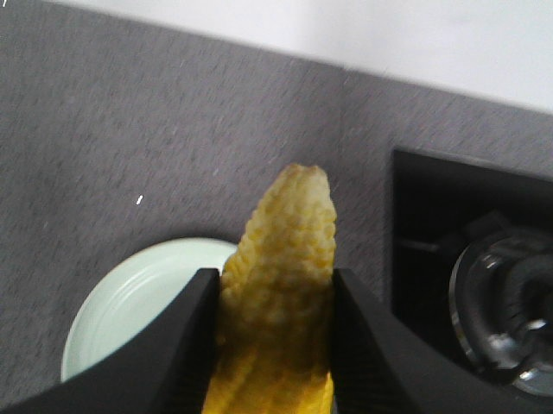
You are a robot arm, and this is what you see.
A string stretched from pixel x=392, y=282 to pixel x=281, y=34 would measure 30.3 cm.
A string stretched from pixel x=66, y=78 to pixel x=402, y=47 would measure 37.0 cm.
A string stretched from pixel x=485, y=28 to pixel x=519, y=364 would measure 33.4 cm.
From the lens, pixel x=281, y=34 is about 49.6 cm away.
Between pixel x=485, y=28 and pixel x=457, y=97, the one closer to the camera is pixel x=485, y=28.
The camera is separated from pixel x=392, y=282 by 42.5 cm.
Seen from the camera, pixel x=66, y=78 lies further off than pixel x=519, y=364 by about 6.7 cm.
